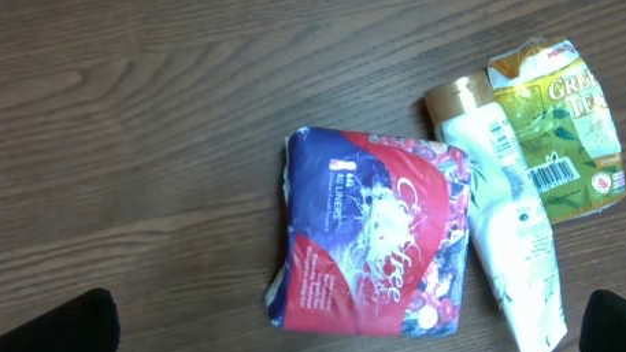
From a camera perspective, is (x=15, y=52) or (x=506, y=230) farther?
(x=15, y=52)

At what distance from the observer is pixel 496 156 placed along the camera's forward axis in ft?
1.002

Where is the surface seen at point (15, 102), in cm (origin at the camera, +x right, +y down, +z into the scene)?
(-22.3, -5.6, 34.5)

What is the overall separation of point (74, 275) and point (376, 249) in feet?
0.729

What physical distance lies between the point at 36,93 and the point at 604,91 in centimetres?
45.5

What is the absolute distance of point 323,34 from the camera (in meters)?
0.354

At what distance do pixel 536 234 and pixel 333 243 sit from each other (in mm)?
147

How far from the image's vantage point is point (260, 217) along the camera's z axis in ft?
1.125

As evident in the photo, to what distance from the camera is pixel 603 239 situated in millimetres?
347

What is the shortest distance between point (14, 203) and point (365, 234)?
0.259m

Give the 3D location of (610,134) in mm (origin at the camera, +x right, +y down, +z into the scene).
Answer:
(214, -30, 305)

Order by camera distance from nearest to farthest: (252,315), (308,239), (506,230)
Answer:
(308,239), (506,230), (252,315)

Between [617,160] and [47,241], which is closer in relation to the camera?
[617,160]

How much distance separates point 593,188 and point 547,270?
0.066 metres

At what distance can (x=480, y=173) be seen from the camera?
31.1 cm

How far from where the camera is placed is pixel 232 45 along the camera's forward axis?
1.153ft

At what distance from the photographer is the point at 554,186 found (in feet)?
1.013

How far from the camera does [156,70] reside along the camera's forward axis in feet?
1.146

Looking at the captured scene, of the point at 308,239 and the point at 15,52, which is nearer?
the point at 308,239

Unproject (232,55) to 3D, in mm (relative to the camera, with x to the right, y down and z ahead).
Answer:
(-63, -95, 351)

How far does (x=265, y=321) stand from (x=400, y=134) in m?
0.176

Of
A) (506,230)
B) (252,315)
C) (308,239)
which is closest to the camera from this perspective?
(308,239)

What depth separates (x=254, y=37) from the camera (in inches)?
13.87
